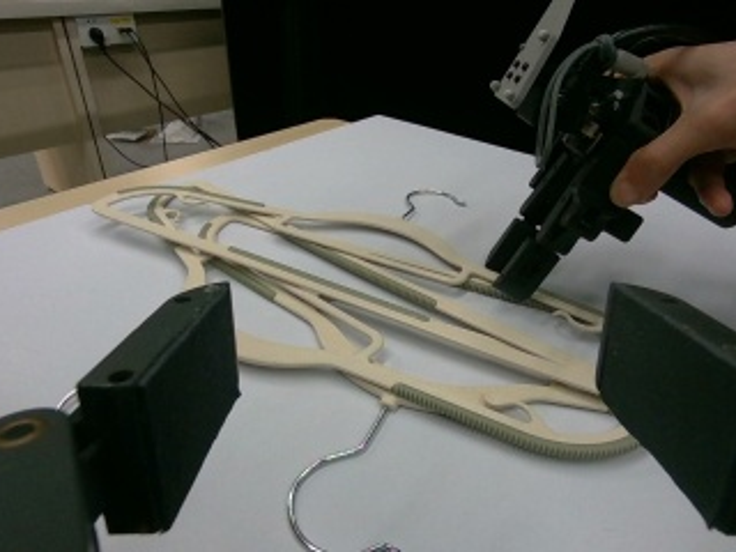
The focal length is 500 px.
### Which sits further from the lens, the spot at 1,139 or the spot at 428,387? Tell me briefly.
The spot at 1,139 is deeper.

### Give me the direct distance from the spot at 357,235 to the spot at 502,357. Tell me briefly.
They're about 16.9 cm apart.

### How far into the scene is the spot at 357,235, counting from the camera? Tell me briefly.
The camera is 40.3 cm from the spot at 357,235.

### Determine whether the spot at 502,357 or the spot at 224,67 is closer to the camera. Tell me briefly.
That would be the spot at 502,357.

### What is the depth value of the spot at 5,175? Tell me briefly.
I'd say 214.3 cm.

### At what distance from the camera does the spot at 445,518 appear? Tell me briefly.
20.2 cm, roughly.

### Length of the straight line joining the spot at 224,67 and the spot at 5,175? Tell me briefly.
Best guess: 112.1 cm.

